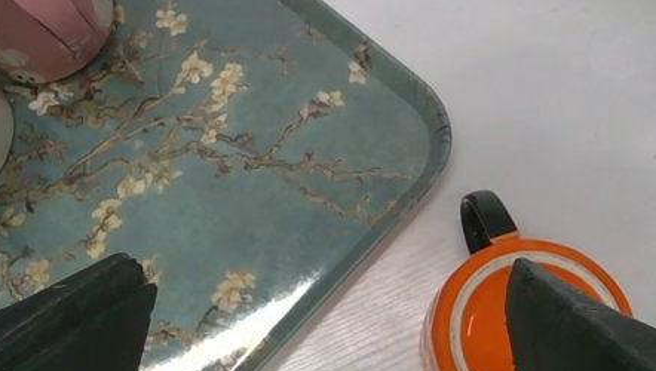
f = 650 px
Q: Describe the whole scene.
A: A blue-green tray with a pattern of pale blossoms on branches lies on a white surface, with a pink, rounded object partly visible on it at the top left. An orange mug with a black handle sits beside the tray at the lower right. Two dark gripper fingers reach in from the bottom corners.
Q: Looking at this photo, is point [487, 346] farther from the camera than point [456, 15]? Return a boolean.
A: False
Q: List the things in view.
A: Floral tray, orange mug, pink rounded object, part of a pale object at the left edge, white surface, two gripper fingers
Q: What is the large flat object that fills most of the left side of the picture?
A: A blue-green tray with a blossom pattern
